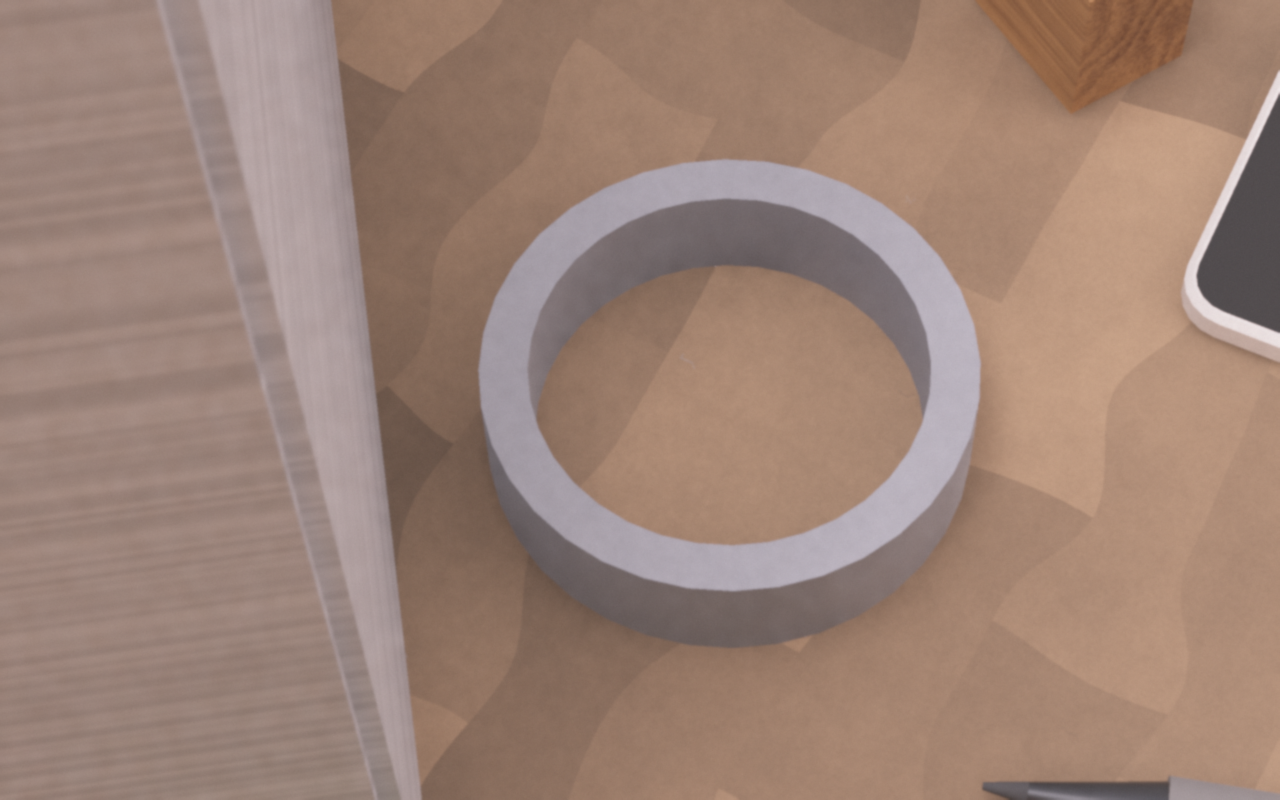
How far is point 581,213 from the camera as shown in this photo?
0.567 m

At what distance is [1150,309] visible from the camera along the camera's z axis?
0.580 meters

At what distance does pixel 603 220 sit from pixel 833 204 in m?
0.045

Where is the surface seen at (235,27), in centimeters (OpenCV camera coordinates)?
(-4.6, -4.2, 32.8)

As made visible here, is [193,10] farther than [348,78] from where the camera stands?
No

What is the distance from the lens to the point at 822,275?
582 mm

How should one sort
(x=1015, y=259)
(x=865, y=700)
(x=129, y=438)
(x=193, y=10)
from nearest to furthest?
(x=193, y=10) → (x=129, y=438) → (x=865, y=700) → (x=1015, y=259)

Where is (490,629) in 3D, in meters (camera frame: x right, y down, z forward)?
(-0.028, 0.043, 0.549)

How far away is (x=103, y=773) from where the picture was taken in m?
0.426

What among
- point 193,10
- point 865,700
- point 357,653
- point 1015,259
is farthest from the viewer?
point 1015,259

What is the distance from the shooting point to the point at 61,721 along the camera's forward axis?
16.12 inches

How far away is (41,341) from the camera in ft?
1.067

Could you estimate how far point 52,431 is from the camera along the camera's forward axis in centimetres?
34.2

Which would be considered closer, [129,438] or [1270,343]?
[129,438]

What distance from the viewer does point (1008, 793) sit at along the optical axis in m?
0.520

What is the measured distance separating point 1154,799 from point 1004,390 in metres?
0.095

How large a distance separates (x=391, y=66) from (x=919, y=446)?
152 mm

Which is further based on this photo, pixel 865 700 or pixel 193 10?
pixel 865 700

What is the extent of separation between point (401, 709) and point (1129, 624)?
140mm

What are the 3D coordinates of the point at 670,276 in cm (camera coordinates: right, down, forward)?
(0.6, -2.5, 58.7)

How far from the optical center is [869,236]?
562mm

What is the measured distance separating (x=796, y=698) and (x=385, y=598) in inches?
3.39
